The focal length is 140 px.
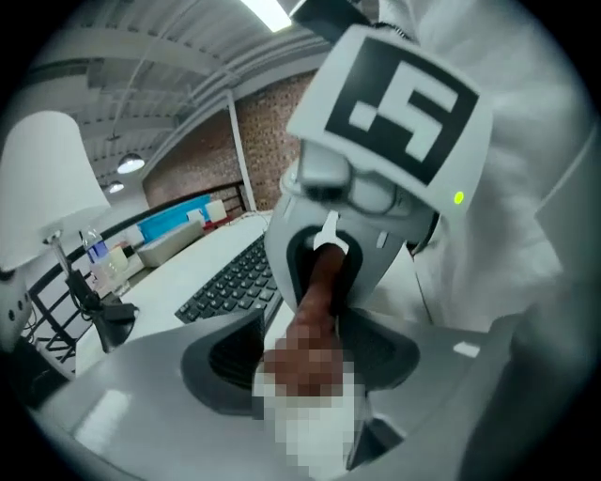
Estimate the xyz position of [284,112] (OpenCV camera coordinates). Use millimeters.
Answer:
(-226, -1806, 1596)

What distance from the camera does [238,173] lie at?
223.1 centimetres

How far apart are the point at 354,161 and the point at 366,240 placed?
62 mm

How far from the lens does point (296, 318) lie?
113 millimetres

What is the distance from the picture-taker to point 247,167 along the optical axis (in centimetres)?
211.7

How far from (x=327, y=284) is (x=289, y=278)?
0.035m

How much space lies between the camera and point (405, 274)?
18.0 centimetres

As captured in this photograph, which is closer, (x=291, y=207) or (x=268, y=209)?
(x=291, y=207)

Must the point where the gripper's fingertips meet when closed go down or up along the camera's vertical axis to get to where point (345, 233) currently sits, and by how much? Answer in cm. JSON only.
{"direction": "up", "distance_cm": 5.9}

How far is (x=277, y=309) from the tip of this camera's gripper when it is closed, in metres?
0.076

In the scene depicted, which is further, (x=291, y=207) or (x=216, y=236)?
(x=216, y=236)

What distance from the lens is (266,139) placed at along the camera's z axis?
1.841 metres

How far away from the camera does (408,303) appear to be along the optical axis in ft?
0.452

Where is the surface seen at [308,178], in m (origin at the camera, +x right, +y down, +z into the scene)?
(0.005, -0.034, 0.075)

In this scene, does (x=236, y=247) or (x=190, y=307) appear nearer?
(x=190, y=307)

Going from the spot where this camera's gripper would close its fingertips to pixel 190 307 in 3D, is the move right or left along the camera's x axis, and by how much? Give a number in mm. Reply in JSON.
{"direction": "left", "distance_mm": 156}

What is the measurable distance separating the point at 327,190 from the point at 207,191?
81.18 inches

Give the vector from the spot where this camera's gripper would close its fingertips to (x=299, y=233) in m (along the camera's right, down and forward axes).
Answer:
(-0.009, -0.059, 0.006)

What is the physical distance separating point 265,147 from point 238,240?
2097mm

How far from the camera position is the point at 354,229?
0.351ft

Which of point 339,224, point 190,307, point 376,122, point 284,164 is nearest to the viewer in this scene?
point 376,122

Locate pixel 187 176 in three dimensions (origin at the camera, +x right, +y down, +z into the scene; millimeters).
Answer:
(-2602, -1476, 2605)

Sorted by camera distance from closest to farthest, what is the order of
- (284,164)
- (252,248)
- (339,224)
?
1. (339,224)
2. (252,248)
3. (284,164)

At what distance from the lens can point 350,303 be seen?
118 millimetres

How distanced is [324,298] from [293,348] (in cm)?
5.3

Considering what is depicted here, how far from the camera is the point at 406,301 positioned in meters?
0.142

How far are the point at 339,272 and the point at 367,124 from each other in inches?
4.73
